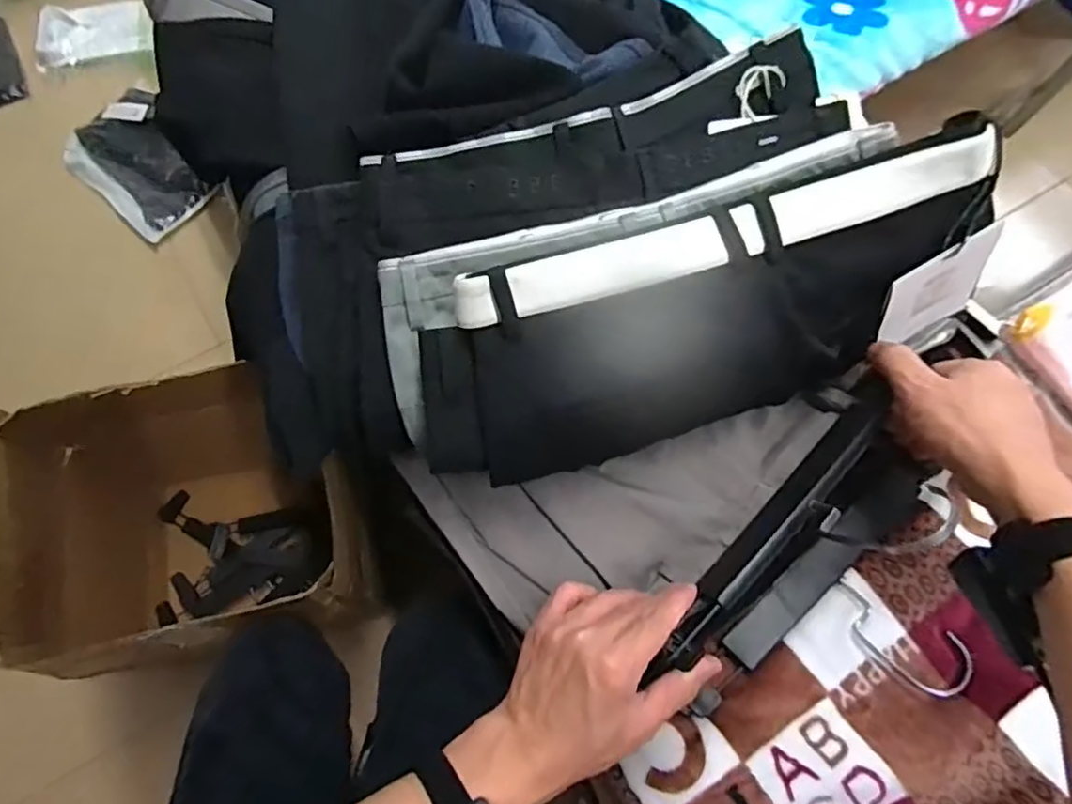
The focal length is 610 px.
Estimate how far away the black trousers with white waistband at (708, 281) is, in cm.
43.5
